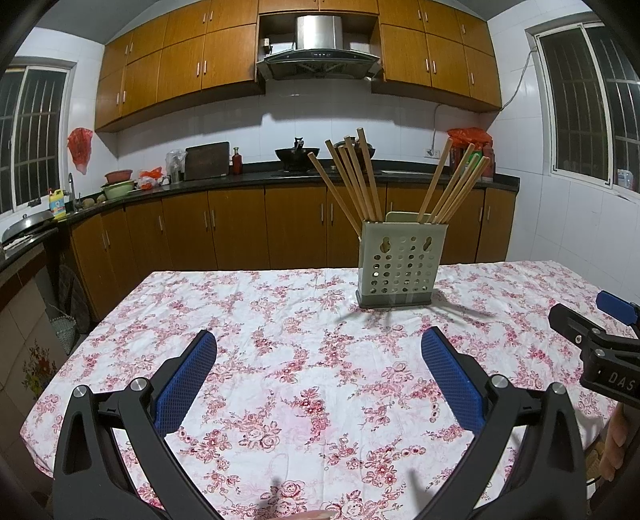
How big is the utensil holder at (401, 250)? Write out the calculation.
Real size ≈ 15.7 cm
Edge pixels: (398, 306), (405, 212)
Size in pixels = √((405 − 398)² + (306 − 212)²) = 94 px
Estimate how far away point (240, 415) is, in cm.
20.5
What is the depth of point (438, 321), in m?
0.347
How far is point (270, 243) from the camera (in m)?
1.576
